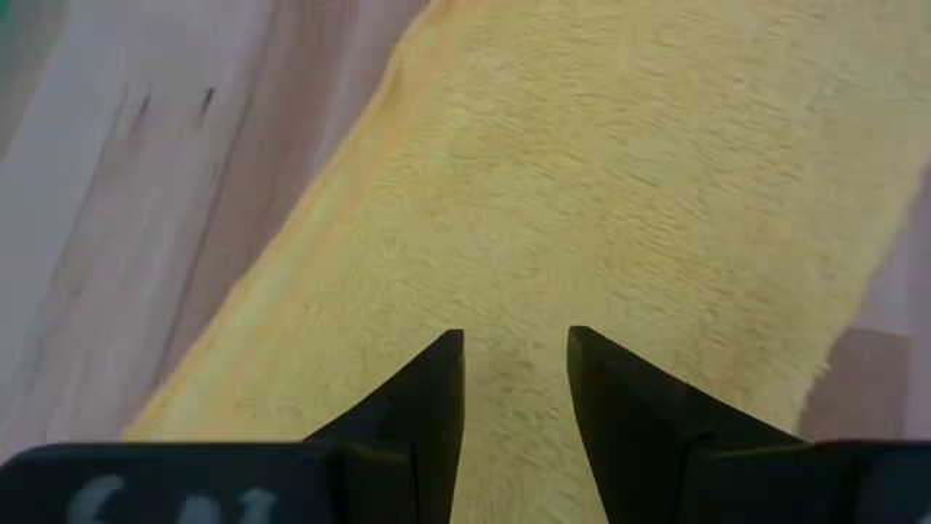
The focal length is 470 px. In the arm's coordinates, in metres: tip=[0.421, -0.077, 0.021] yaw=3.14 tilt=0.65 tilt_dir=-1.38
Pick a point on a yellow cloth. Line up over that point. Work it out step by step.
Yellow cloth: at (626, 168)
Going straight down, the gripper lands at: (519, 361)
Offset right in the picture ≈ 0.035 m
Offset up in the picture ≈ 0.059 m
Picture right, in the arm's axes = (cos(yaw), sin(yaw)) = (cos(3.14), sin(3.14)) = (-1.000, 0.002)
Picture up, in the arm's axes = (-sin(yaw), cos(yaw)) = (-0.002, -1.000)
Move = offset right × picture right + offset up × picture up = 0.035 × (-1.000, 0.002) + 0.059 × (-0.002, -1.000) = (-0.035, -0.059) m
New position = tip + move = (0.421, -0.077) + (-0.035, -0.059) = (0.386, -0.136) m
Length of the move = √((-0.035)² + (-0.059)²) = 0.069 m
Lined up to begin with (within 0.02 m)? 0.069 ≥ 0.02, so no
